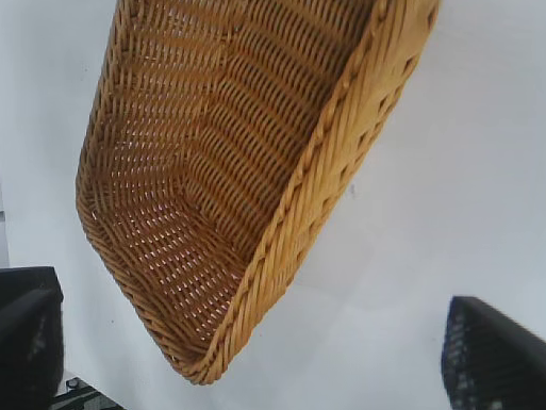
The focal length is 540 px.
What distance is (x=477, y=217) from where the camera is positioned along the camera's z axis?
27.7cm

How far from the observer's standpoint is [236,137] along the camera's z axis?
0.39 metres

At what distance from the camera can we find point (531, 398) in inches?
3.55

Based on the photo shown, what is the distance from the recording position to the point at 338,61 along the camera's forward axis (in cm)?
31.6

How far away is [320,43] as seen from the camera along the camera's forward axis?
0.32 metres

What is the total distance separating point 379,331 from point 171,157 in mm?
202

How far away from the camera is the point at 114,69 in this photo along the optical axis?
1.130 ft

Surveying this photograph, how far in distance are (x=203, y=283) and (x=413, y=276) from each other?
0.491ft

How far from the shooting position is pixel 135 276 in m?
0.37

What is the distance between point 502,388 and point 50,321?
8.8cm

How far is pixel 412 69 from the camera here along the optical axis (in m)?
0.28

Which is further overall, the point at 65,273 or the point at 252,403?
the point at 65,273

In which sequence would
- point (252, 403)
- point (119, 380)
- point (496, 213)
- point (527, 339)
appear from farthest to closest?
point (119, 380), point (252, 403), point (496, 213), point (527, 339)

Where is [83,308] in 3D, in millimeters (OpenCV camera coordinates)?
(-221, 121, 628)

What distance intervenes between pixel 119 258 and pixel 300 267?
128mm

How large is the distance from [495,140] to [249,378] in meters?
0.27

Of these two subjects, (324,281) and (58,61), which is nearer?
(324,281)

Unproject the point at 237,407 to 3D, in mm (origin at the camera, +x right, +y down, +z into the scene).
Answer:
(-28, 166, 447)

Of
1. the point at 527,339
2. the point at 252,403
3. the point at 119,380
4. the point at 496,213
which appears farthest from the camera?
the point at 119,380

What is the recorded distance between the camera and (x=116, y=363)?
58.9cm

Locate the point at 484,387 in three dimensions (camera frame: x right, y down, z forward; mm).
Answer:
(40, 35, 105)

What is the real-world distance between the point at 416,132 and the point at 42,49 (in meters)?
0.48
